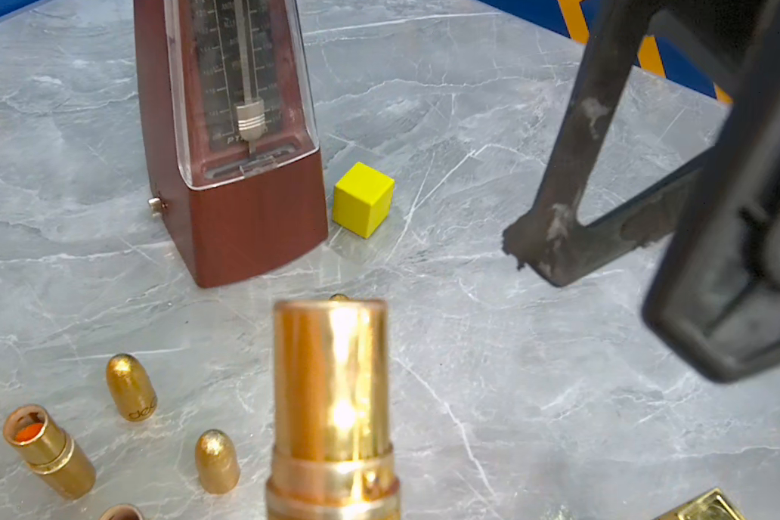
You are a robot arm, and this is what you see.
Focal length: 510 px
Planning a pinch grasp on the yellow cube seen at (364, 190): how wide is it?
a. 3.7 cm
b. 5.6 cm
a
Of the two, the gold cap seen at (128, 379) and the gold bullet-shaped lipstick seen at (334, 517), which is closest to the camera?
a. the gold cap
b. the gold bullet-shaped lipstick
b
Out of the yellow cube seen at (364, 190) and the brown metronome seen at (233, 155), which is closer in?
a. the yellow cube
b. the brown metronome
b
